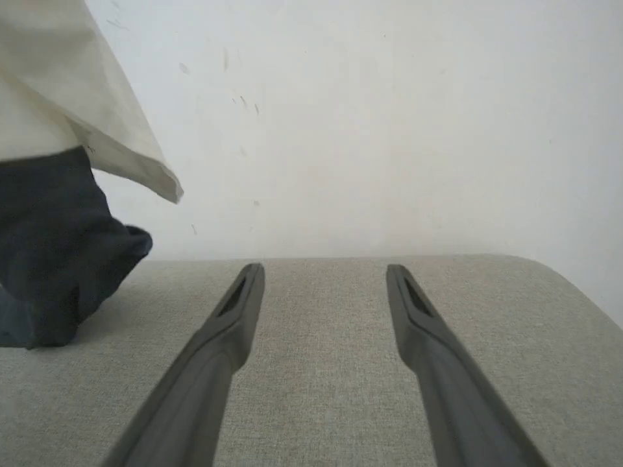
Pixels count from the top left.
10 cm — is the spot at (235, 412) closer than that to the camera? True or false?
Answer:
False
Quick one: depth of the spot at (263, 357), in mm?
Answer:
Estimated at 284 mm.
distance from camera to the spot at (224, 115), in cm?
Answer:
The depth is 49 cm.
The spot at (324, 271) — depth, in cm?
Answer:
About 41 cm.
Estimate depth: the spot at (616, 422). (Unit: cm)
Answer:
That's 21 cm.
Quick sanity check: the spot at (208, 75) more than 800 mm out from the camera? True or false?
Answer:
False
